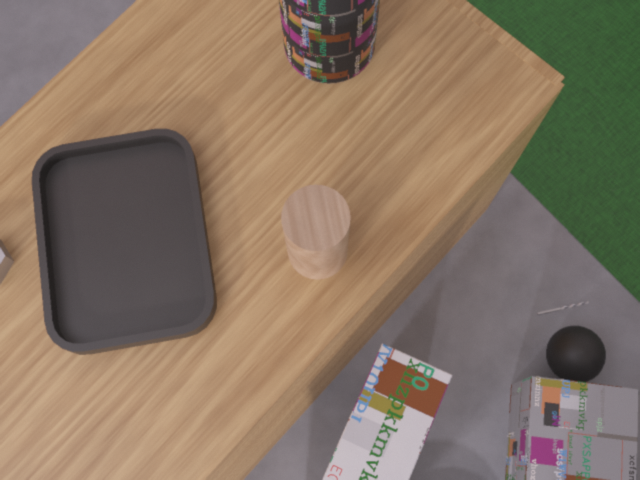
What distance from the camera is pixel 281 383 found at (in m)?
0.541

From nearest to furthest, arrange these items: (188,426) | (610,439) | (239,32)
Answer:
(188,426)
(239,32)
(610,439)

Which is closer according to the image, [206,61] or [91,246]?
[91,246]

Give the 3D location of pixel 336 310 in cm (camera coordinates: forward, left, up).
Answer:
(55.3, -1.1, -4.7)

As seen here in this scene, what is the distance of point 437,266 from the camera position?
34.34 inches

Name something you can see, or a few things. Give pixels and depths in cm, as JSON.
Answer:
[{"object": "ball", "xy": [575, 354], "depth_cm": 79.2}]

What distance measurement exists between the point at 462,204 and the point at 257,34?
0.195 meters

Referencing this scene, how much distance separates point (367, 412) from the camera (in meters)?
0.618

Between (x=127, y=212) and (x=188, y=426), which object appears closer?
(x=188, y=426)

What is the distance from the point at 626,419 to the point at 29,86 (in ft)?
2.328

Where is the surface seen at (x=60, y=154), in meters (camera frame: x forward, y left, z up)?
(0.571, 0.178, 0.059)

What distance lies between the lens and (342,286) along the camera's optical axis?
21.94 inches

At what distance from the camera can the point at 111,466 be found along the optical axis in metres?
0.529

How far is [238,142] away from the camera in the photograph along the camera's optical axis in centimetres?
58.5

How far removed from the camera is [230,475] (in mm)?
662

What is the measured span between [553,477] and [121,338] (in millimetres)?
410

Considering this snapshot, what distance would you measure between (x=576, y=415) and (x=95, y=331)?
1.422ft

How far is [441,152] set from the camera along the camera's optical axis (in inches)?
22.87
